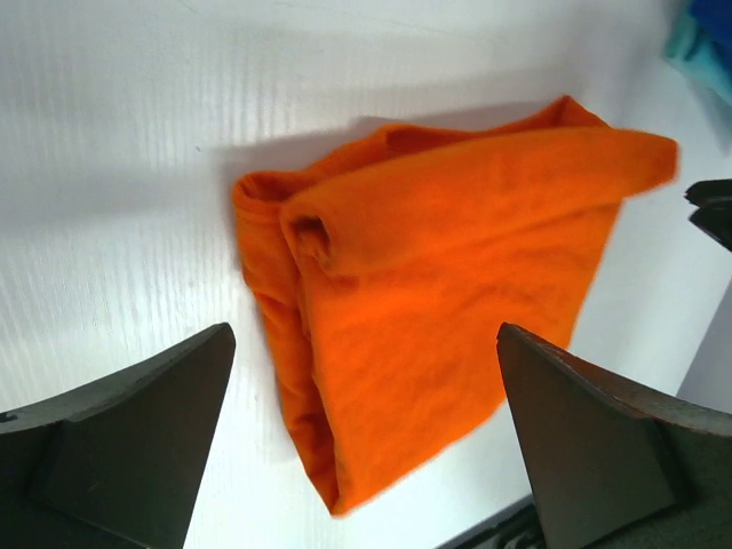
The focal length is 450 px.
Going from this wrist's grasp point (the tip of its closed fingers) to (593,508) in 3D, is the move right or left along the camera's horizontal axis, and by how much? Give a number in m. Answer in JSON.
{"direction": "right", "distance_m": 0.046}

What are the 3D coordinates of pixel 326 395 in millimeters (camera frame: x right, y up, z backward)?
(-21, -56, -220)

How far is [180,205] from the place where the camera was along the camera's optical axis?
180 mm

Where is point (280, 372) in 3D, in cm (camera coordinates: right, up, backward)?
(-4.5, -4.6, -23.1)

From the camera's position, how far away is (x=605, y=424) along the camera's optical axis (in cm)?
8.2

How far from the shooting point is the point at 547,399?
0.109m

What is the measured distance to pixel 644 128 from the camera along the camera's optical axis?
0.329 m

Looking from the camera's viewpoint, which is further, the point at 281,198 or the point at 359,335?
the point at 359,335

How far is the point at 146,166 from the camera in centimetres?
16.8

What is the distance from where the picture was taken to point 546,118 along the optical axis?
26.5 cm

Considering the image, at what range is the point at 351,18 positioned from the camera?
18.5 cm

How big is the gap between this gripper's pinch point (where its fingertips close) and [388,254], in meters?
0.045

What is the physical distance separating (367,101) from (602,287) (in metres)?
0.294

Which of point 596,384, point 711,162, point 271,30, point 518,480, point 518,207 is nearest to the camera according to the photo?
point 596,384

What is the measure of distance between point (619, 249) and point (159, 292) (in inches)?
14.23

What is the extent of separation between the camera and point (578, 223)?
0.872 feet

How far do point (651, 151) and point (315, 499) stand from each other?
0.296 metres

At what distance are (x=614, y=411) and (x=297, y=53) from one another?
16.9cm

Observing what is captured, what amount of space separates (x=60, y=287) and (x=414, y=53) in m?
0.180

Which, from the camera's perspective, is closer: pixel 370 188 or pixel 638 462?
pixel 638 462

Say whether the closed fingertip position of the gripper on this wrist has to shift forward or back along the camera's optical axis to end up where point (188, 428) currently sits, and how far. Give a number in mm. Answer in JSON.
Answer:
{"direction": "back", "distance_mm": 37}

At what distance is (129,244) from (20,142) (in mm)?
48

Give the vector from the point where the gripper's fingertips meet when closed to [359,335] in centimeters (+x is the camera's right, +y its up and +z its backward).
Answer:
(-0.3, -0.9, -7.0)

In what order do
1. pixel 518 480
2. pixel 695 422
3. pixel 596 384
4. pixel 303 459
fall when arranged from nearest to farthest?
pixel 695 422 → pixel 596 384 → pixel 303 459 → pixel 518 480

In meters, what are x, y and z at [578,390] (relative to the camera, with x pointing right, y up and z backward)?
(0.043, -0.023, -0.092)

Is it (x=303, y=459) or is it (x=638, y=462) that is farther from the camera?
(x=303, y=459)

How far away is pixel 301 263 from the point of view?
0.611ft
